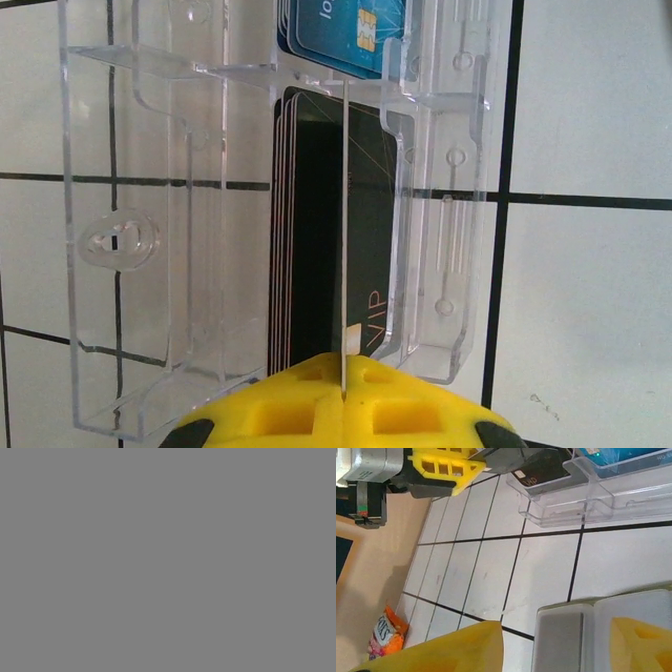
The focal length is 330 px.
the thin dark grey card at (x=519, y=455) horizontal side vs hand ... Left
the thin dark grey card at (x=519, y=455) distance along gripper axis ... 20 centimetres
